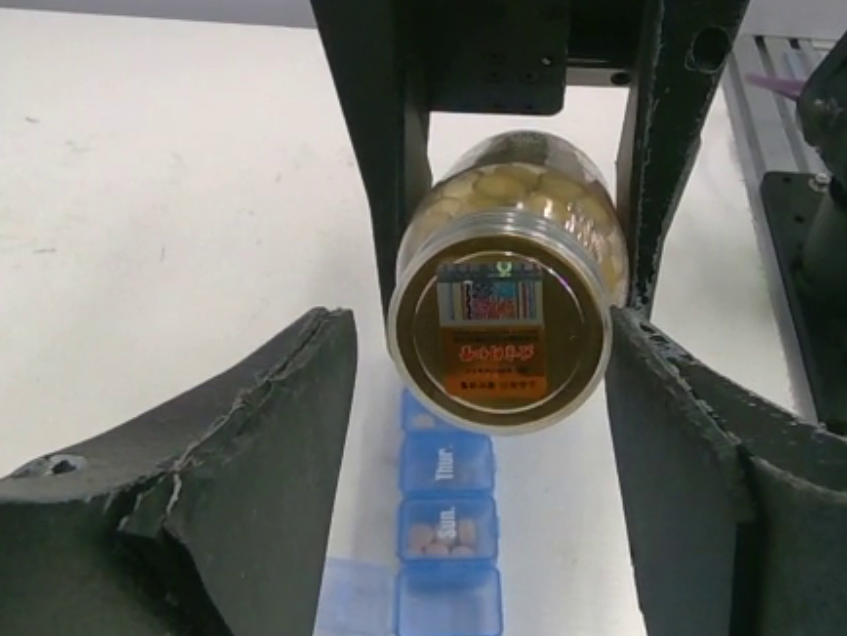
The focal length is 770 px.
Check whether the lid at pixel (498,315) measures more than 9.5 centimetres from side to side. (Y/N) N
How far into the scene is the bottle at pixel (510,264), counting from the camera (cm)? Just the number. 13.4
